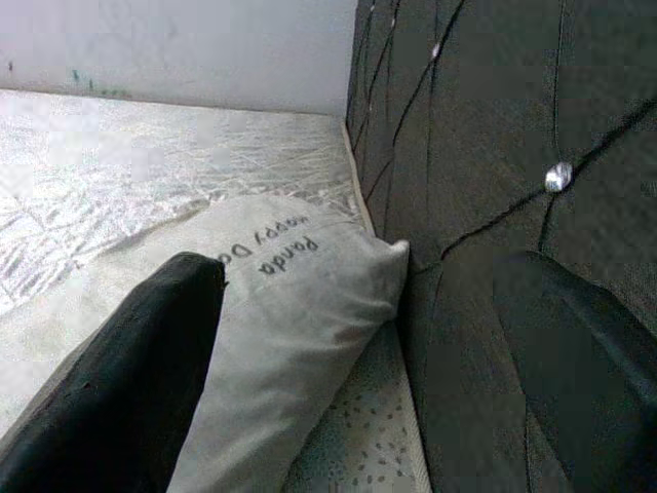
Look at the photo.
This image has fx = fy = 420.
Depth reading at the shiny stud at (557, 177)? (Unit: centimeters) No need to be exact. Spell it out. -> twenty-six centimetres
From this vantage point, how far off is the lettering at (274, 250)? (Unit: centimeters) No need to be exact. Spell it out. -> forty-five centimetres
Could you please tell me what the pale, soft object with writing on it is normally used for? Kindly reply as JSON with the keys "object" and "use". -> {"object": "pillow", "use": "supporting the head while resting or sleeping"}
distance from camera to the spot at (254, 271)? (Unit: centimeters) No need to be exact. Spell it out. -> forty-one centimetres
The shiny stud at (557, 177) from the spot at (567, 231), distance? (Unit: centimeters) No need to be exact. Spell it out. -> three centimetres
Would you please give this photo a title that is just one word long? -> Bedding
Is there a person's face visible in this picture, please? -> No, there isn't.
